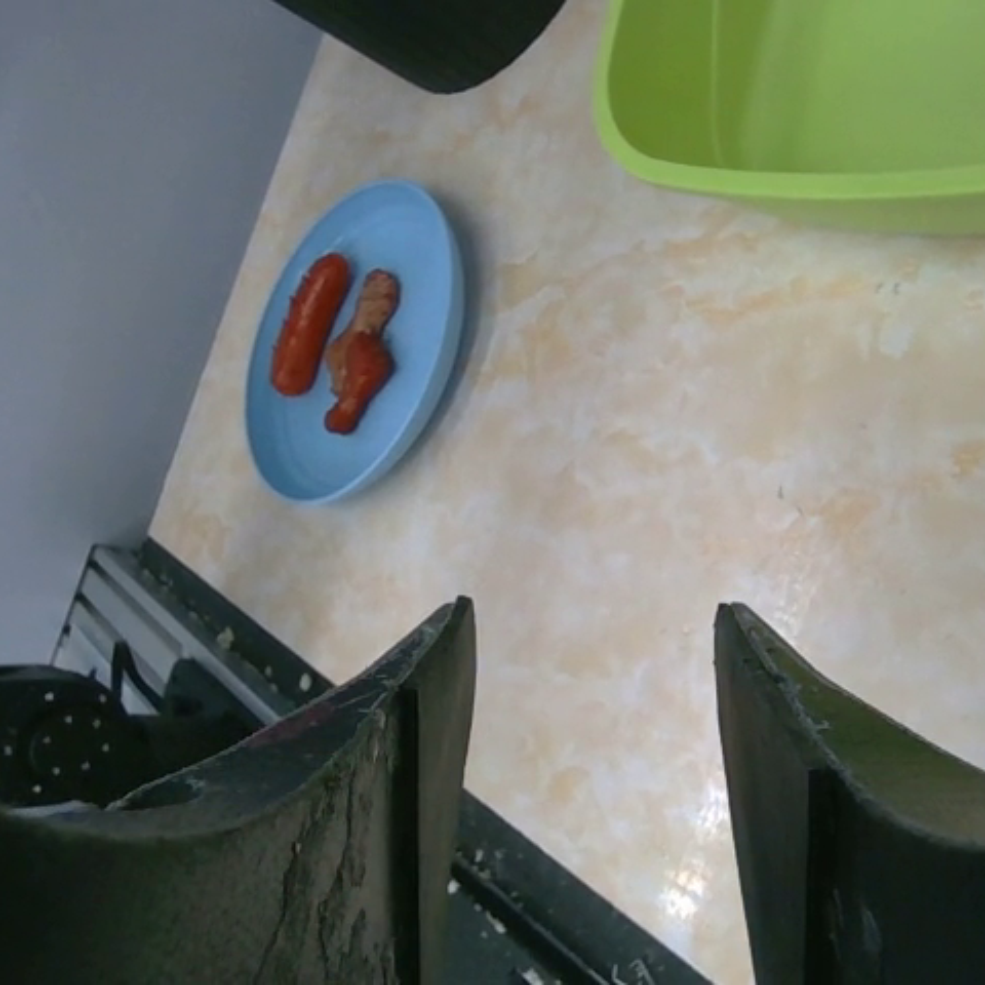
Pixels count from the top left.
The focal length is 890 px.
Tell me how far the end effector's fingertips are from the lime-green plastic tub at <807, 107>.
30.6 cm
